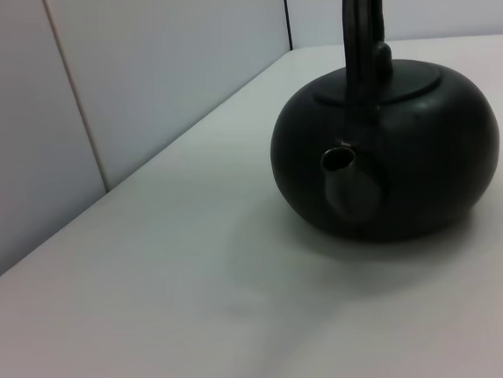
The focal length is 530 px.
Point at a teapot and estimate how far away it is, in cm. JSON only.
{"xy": [389, 150], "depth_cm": 27.8}
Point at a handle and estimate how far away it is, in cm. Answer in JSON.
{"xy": [362, 27], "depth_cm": 27.4}
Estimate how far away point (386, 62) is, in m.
0.30
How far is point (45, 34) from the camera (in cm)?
39.7
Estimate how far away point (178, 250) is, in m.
0.36
